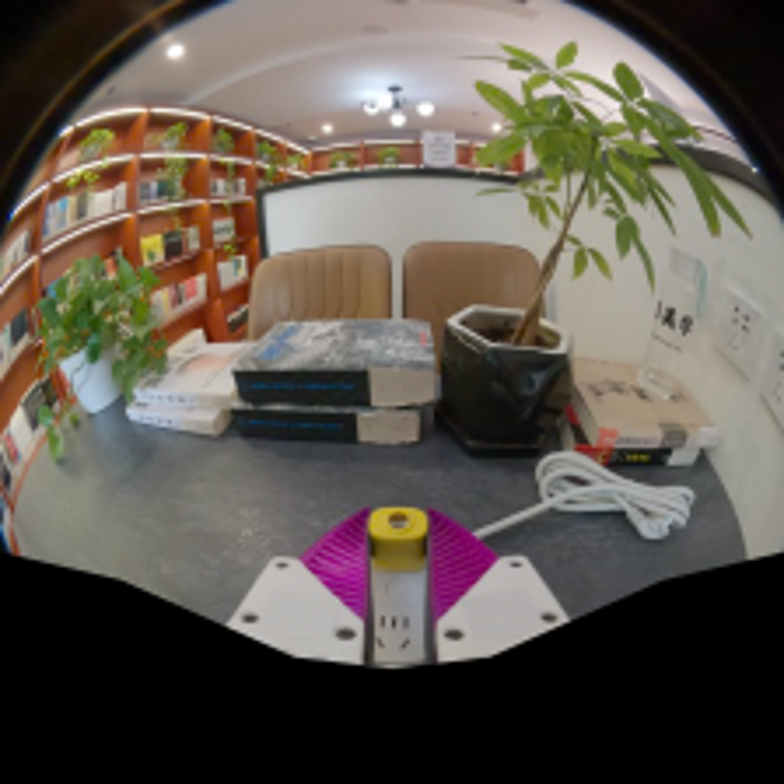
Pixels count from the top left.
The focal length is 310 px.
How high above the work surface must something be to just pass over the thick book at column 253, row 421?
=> 3.8 centimeters
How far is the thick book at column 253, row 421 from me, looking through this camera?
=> 30.5 centimeters
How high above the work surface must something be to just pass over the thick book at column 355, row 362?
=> 8.9 centimeters
